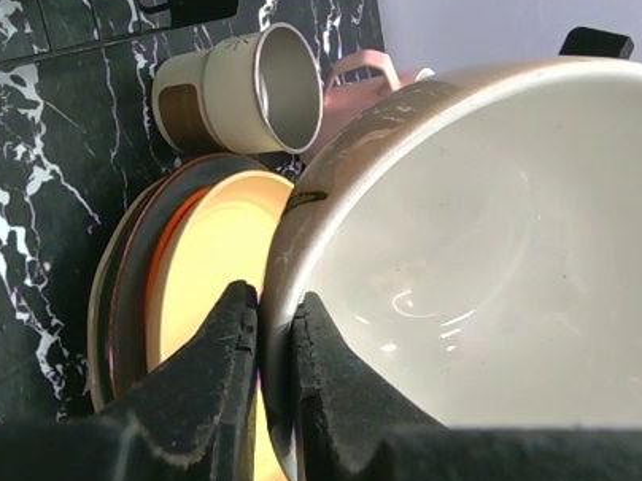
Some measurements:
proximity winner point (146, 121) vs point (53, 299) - Point (53, 299)
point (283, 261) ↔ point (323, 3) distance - 54.9 centimetres
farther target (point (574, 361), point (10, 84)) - Point (10, 84)
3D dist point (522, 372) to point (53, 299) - 25.6 centimetres
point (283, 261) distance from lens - 12.4 centimetres
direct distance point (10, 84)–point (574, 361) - 28.6 centimetres
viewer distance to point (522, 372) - 17.6 centimetres
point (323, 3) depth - 62.7 centimetres
